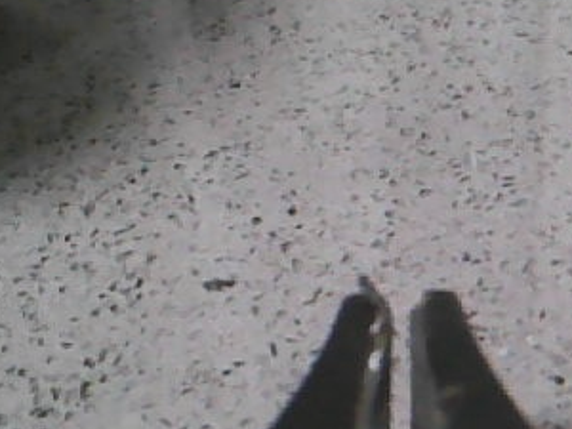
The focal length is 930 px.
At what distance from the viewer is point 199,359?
17.1 centimetres

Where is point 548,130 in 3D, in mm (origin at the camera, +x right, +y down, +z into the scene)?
(58, -18, 203)

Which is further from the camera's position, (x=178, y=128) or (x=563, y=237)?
(x=178, y=128)

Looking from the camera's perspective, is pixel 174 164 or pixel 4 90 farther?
pixel 4 90

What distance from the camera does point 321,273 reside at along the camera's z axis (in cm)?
18.2

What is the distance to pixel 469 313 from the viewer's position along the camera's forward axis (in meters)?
0.169

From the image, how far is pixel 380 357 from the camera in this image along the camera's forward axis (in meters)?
0.099

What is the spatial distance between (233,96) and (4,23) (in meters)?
0.079

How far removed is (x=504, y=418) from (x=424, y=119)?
5.27 inches

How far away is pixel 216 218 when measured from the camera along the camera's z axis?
19.7cm

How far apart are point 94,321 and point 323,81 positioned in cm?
8.2

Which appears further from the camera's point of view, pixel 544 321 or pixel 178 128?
pixel 178 128

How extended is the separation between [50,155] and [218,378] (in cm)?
7.9

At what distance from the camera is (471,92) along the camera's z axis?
0.712 feet

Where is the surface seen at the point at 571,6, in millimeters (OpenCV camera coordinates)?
(76, -55, 239)

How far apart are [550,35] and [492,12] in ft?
0.062

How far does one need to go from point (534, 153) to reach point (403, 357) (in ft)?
0.370

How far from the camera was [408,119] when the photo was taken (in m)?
0.213

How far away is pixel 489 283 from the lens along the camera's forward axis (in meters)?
0.173

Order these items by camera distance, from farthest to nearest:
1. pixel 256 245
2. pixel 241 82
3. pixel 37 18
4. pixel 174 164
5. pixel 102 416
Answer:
pixel 37 18 > pixel 241 82 > pixel 174 164 > pixel 256 245 > pixel 102 416

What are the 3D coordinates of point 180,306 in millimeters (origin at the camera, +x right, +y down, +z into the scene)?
(-19, 17, 180)

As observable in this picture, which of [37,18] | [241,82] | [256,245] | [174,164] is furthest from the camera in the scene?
[37,18]

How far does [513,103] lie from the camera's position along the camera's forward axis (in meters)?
0.212
